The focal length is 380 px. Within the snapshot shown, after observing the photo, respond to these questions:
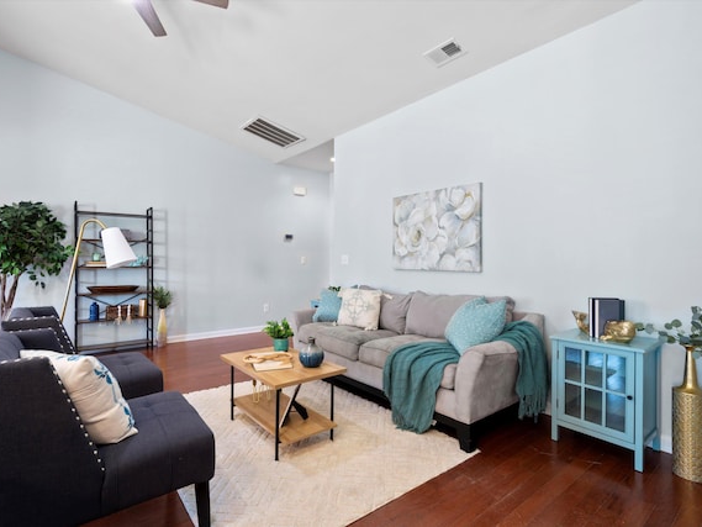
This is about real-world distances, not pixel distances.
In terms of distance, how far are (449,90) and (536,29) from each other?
0.93 m

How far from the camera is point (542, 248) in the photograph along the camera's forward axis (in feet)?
9.77

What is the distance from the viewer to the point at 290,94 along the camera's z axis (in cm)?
402

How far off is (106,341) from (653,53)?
19.6 ft

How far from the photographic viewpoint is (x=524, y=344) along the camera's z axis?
2.61m

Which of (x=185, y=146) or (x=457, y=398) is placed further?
(x=185, y=146)

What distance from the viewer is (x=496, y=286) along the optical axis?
10.7 ft

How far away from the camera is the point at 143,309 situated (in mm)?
4773

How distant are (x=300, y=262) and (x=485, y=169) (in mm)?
3842

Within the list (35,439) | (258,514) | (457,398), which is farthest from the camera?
(457,398)

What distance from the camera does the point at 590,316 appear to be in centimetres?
249

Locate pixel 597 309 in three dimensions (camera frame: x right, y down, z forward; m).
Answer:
(1.56, 0.29, 2.47)

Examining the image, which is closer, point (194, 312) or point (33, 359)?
point (33, 359)

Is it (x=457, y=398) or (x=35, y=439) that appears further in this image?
(x=457, y=398)

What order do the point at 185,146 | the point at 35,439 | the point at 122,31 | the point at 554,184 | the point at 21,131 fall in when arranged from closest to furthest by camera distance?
the point at 35,439
the point at 554,184
the point at 122,31
the point at 21,131
the point at 185,146

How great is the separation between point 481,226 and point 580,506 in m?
2.11

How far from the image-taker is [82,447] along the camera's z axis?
1307 mm

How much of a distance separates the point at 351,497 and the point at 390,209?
2986 millimetres

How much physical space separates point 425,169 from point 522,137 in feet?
3.25

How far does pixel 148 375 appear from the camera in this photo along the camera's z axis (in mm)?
2357

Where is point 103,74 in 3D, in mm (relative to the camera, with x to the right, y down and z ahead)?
(-2842, -2162, 4250)

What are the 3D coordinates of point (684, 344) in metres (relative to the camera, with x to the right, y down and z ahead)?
(1.79, 0.44, 2.12)

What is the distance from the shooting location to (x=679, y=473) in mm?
2118
